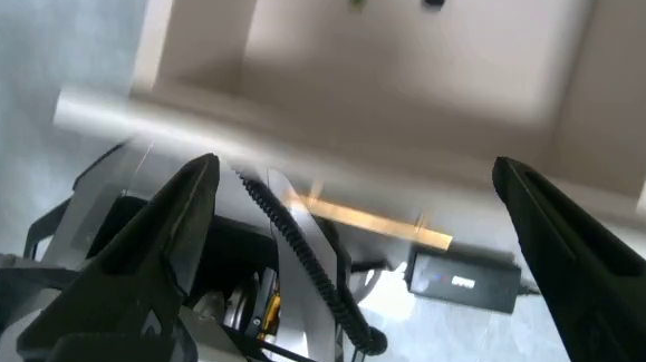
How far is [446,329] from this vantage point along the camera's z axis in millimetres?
804

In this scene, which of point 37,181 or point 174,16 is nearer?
point 174,16

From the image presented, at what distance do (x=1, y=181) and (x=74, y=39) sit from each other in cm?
43.1

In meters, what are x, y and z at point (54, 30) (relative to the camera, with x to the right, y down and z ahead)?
(-0.648, -0.364, 0.884)

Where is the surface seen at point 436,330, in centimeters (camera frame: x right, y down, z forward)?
(25.2, 33.2, 80.8)

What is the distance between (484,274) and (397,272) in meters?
0.178

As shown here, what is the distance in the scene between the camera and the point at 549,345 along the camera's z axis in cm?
77.2

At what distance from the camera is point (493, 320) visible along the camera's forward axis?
786mm

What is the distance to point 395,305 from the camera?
0.814 metres

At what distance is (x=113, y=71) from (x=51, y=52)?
0.172 m

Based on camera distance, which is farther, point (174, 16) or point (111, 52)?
point (111, 52)

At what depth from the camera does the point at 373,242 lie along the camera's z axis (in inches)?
31.44

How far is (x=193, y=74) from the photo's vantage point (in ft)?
1.100

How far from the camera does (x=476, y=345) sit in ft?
2.617

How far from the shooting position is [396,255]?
0.797 m

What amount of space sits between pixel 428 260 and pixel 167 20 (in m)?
0.653

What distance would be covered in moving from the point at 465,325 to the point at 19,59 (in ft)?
4.060

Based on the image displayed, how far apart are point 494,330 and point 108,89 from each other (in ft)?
3.401

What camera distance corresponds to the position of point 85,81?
34.63 inches

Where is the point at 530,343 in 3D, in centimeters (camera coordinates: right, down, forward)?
(44.8, 35.2, 77.8)

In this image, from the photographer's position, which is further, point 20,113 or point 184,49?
point 20,113
